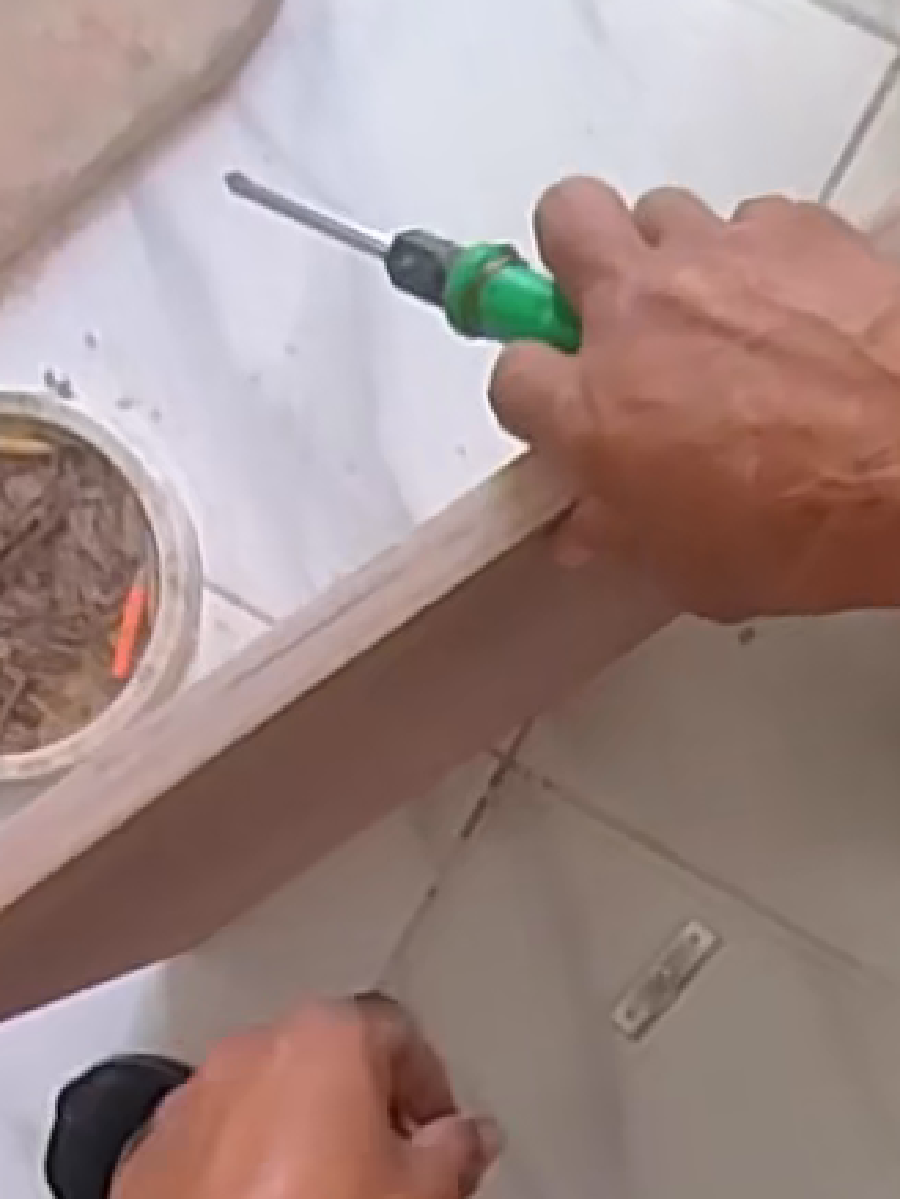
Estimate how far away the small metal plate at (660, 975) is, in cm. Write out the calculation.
Opposite edges: (710, 928), (620, 1035)
Actual span ≈ 6.9 cm
Span in the image = √((710 - 620)² + (1035 - 928)²) = 140 px
Focal length ≈ 1580 px
Depth = focal length × actual span / span in the image = 1580 × 6.9 / 140 = 77.9 cm
